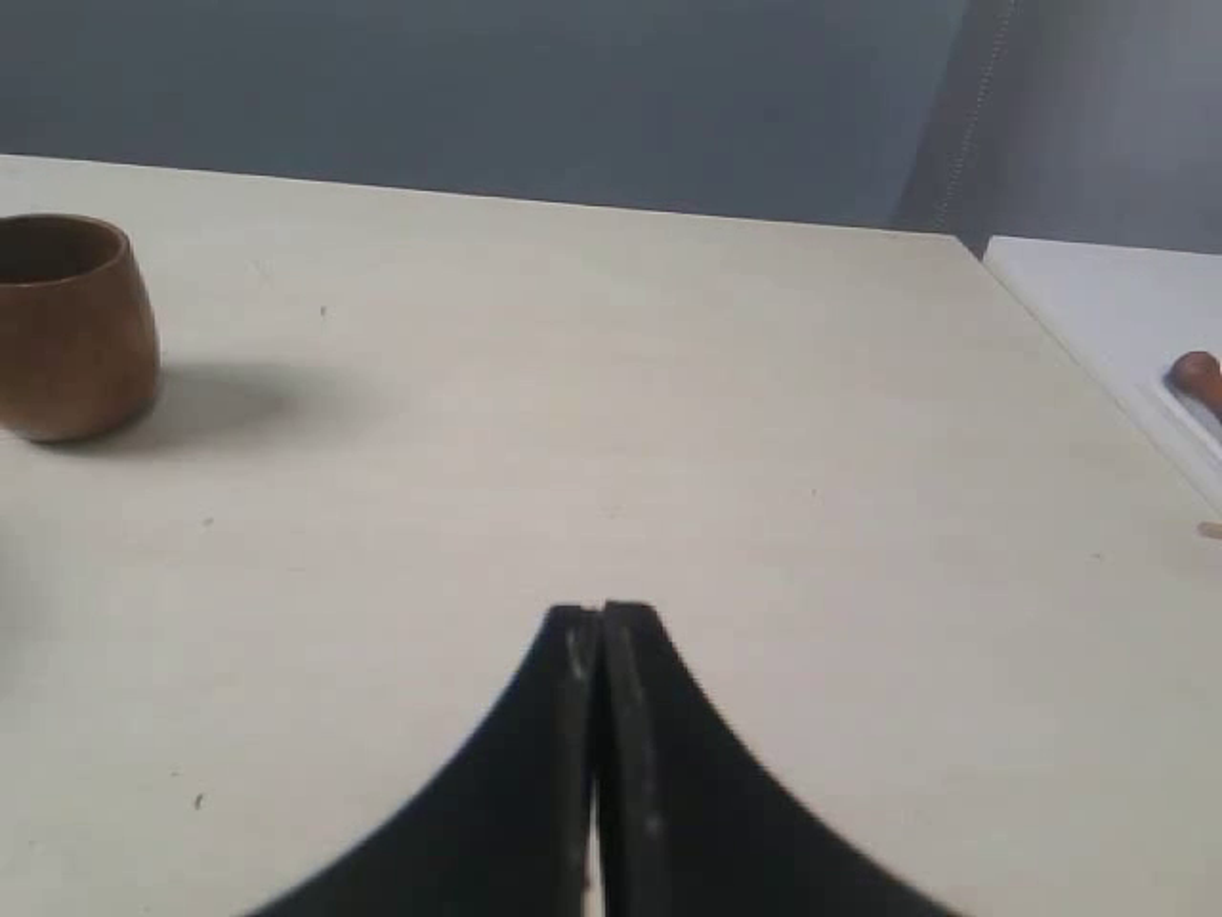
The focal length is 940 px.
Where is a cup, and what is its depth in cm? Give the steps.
Position in the image: (79, 333)
Edges: (79, 216), (79, 438)
Size in the image = 438 - 216 = 222 px
True size ≈ 9.3 cm
Depth = focal length × true size / size in the image = 940 × 9.3 / 222 = 39.4 cm
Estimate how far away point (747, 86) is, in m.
0.880
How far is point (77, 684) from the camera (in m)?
0.303
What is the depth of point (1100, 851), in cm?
29.9
